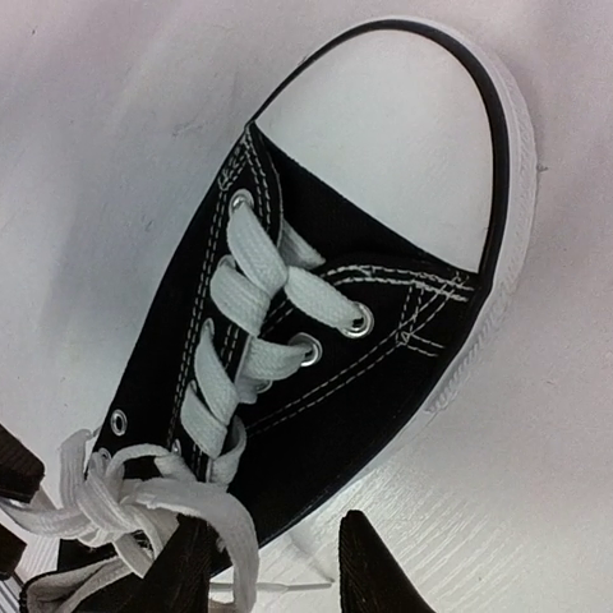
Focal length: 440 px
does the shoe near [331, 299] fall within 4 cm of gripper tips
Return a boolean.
False
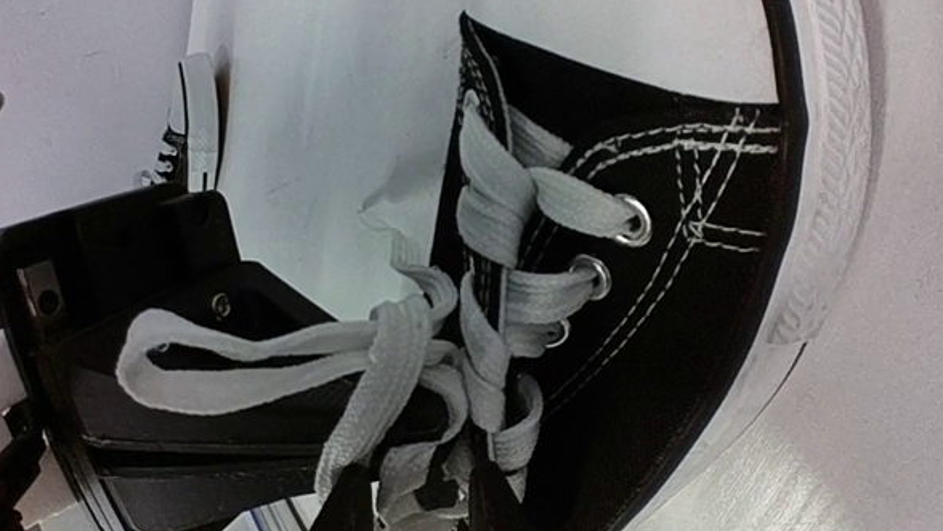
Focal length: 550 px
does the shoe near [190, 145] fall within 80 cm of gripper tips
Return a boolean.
True
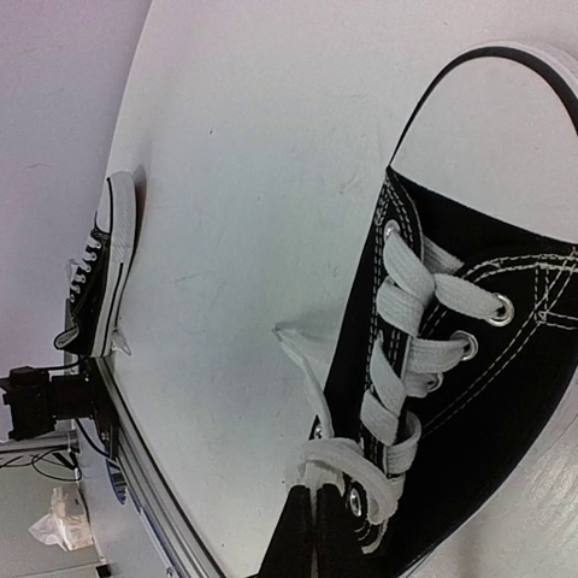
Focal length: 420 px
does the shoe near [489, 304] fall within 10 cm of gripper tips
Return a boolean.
True
